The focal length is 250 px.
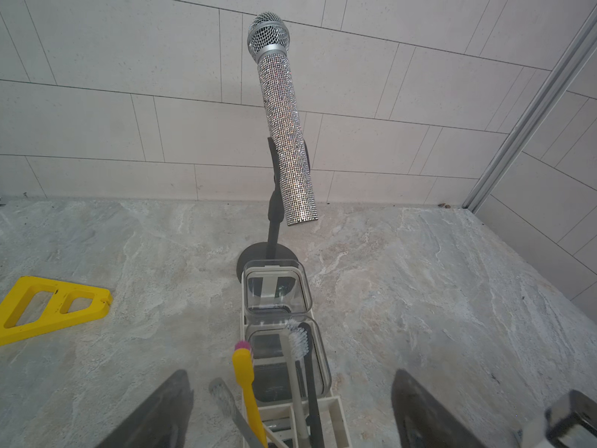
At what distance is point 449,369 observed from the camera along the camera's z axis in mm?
359

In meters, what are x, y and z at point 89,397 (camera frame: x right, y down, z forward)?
(-0.231, 0.178, 0.261)

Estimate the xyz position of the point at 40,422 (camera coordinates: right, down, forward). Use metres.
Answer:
(-0.263, 0.190, 0.238)

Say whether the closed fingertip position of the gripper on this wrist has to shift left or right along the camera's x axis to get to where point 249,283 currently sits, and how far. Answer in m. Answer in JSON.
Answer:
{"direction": "left", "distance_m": 0.060}

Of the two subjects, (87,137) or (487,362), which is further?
(87,137)

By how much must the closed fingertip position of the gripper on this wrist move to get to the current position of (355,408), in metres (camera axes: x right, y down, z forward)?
(0.072, 0.156, 0.206)

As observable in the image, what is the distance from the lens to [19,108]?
41.4 cm

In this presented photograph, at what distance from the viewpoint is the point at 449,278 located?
50.1 centimetres

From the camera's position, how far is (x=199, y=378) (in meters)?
0.294

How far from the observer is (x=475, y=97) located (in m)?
0.581

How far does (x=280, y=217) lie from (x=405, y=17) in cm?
40.8

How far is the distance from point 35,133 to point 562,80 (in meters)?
1.052

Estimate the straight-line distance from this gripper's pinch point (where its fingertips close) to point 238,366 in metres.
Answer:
0.093

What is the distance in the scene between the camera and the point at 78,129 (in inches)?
17.76

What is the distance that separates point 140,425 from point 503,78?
30.60 inches

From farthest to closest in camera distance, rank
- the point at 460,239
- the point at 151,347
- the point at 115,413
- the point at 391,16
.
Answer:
1. the point at 460,239
2. the point at 391,16
3. the point at 151,347
4. the point at 115,413

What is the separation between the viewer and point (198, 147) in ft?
1.691

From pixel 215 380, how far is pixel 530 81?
0.826 m

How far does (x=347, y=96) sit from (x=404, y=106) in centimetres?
13.5

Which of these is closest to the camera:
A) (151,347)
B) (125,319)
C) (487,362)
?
(151,347)

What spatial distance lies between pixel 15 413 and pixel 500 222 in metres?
0.969

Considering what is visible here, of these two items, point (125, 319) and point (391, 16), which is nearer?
point (125, 319)

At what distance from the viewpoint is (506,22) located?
0.502m

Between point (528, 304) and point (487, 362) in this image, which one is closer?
point (487, 362)

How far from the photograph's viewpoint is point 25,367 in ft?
0.889

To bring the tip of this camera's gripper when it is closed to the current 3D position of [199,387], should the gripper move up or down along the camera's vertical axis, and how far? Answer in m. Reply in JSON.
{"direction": "down", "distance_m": 0.128}

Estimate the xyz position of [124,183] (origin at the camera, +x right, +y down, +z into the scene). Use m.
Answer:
(-0.370, -0.079, 0.524)
